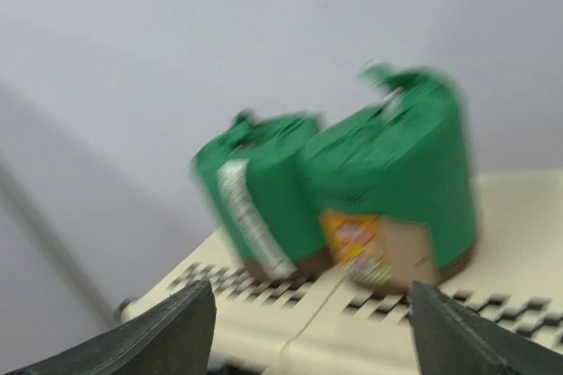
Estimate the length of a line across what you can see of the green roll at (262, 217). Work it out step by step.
True size ~ 14.1 cm
Endpoints: (254, 118), (268, 278)
Size in pixels = sqrt((268 - 254)**2 + (278 - 118)**2) = 161 px
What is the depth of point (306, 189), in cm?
35.2
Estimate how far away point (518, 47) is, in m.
0.51
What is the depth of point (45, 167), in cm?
81.2
